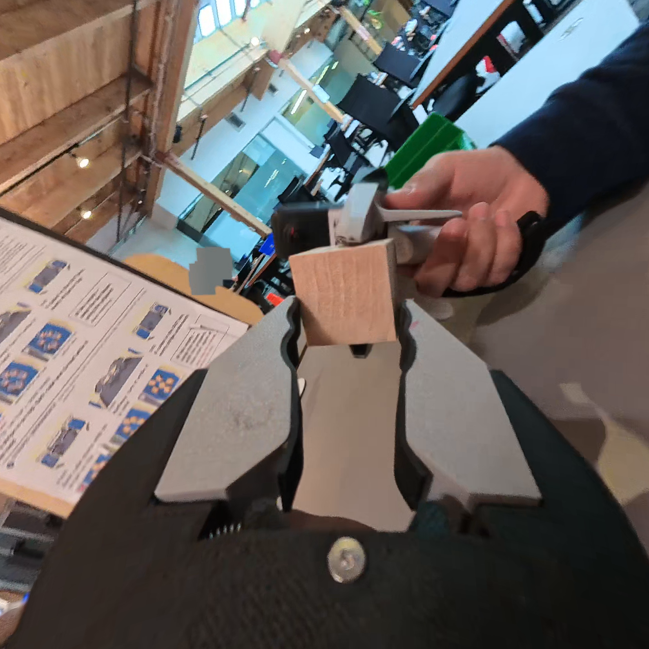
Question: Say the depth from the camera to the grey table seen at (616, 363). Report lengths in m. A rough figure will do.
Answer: 0.18m.

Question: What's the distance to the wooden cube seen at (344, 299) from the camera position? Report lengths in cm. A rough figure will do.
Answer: 13cm, roughly.

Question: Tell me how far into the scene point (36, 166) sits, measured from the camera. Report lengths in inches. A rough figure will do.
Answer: That's 153in.

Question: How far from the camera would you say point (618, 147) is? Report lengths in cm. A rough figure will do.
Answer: Roughly 21cm from the viewpoint.

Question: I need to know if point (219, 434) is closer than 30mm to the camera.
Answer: No

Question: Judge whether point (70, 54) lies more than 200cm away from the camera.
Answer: Yes

